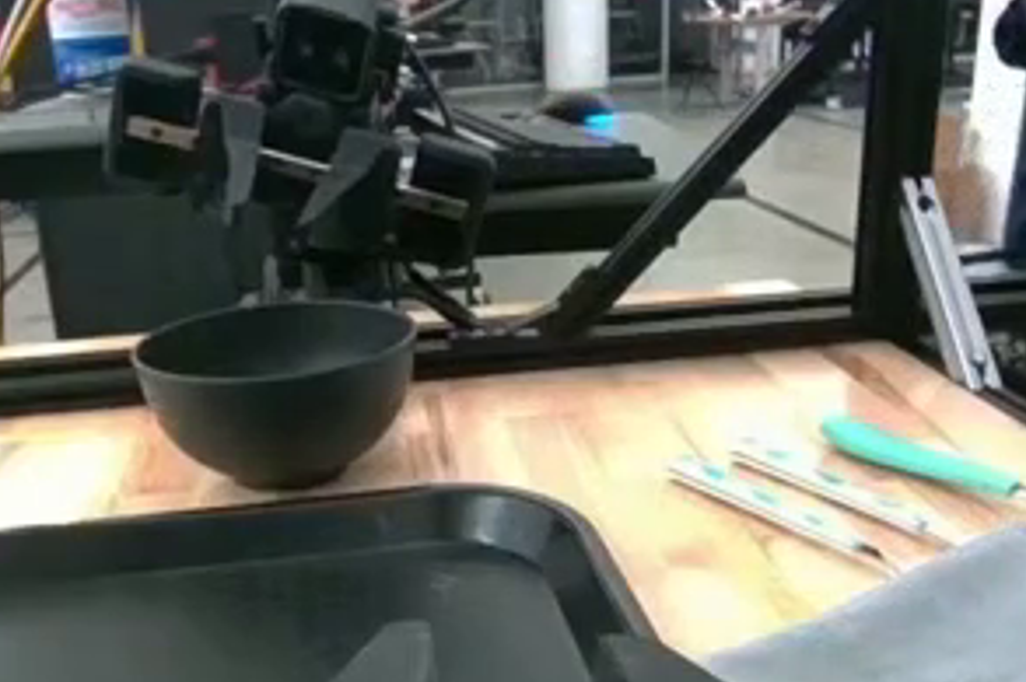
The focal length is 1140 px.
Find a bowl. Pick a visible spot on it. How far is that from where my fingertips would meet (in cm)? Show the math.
Where the fingertips would meet: at (517, 673), depth: about 11.0 cm
Bowl: at (288, 407), depth: about 54.8 cm
Forward = object depth - fingertip depth = 54.8 - 11.0 = 43.8 cm
Right of the fingertips: about -7.0 cm
Down from the fingertips: about -5.2 cm
Straight-line distance = sqrt(forward^2 + right^2 + down^2) = sqrt(43.8^2 + (-7.0)^2 + (-5.2)^2) = 44.7 cm
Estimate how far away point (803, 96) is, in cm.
71.1
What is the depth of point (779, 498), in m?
0.548
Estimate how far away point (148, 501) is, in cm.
60.3
